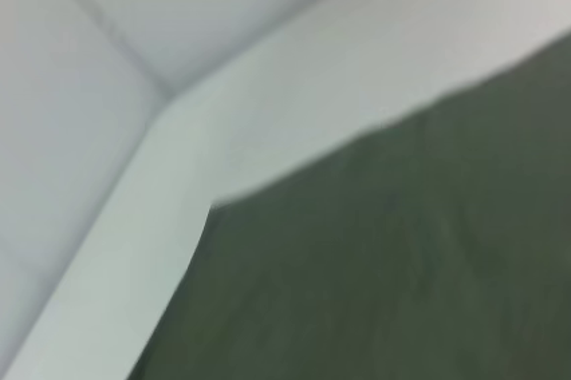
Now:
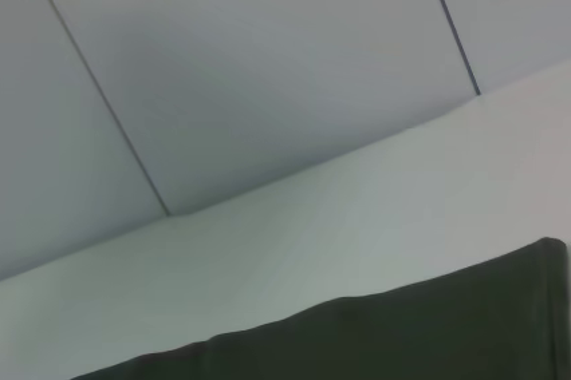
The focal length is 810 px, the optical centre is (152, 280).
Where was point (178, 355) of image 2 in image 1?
[400, 127]
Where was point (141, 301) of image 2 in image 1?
[348, 78]
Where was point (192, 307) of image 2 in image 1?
[406, 73]
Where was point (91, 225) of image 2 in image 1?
[277, 7]
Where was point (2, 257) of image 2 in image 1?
[191, 62]
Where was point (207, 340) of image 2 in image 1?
[429, 105]
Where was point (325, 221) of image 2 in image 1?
out of view
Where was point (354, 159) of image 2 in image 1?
out of view
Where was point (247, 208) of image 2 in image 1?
out of view
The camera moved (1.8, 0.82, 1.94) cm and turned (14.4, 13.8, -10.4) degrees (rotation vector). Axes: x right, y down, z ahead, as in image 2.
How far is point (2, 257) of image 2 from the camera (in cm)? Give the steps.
Match in image 1: (191, 62)
Lens distortion: small
Corrected for the turn = (191, 62) rotated by (-14.4, -13.8, 10.4) degrees = (16, 262)
Shift in x = 16 − 2 = 14 px
Pixels from centre = 16 − 152 = -136 px
Depth = (focal length × move right − pixels from centre × move ahead) ÷ shift = (810 × 1.8 − (-136) × 1.94) ÷ 14 = (1458 − (-263.84)) ÷ 14 = 1721.84 ÷ 14 = 123.0 cm
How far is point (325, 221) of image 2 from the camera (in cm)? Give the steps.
Match in image 1: out of view, so can't triangulate
Depth by eye ≈ 77.3 cm
